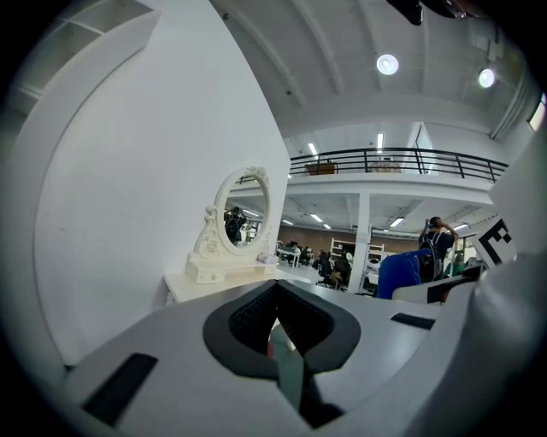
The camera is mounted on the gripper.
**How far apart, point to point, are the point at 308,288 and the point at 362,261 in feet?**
8.8

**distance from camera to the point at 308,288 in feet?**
0.3

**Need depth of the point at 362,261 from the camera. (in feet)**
6.8

